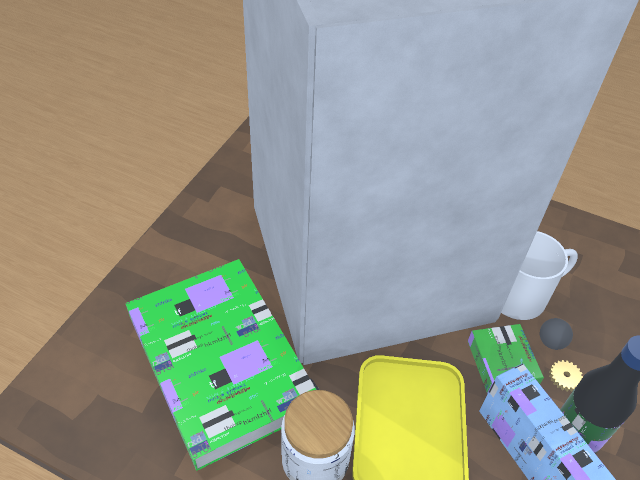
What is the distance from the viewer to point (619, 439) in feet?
2.731

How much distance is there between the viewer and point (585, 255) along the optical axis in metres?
1.026

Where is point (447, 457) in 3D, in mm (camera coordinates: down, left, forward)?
(265, -155, 805)

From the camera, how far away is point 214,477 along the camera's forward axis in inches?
30.79

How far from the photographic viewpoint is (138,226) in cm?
218.2

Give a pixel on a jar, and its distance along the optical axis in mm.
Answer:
(317, 437), 705 mm

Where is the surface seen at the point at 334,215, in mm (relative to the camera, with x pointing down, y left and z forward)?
(-25, -15, 667)

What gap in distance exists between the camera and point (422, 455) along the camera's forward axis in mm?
806

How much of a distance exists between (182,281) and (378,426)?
33.1 centimetres

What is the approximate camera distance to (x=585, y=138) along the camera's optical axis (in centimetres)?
255.7

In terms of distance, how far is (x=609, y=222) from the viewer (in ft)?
3.519

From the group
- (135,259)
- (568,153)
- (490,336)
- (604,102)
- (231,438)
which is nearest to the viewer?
(568,153)

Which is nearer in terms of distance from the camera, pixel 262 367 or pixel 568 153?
pixel 568 153

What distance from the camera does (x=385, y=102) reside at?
0.572 metres

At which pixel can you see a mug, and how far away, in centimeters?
(538, 290), 88.9 centimeters

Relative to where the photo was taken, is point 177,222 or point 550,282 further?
point 177,222

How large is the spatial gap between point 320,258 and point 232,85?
210.5cm

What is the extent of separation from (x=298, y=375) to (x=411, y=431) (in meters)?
0.157

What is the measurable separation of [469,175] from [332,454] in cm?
32.6
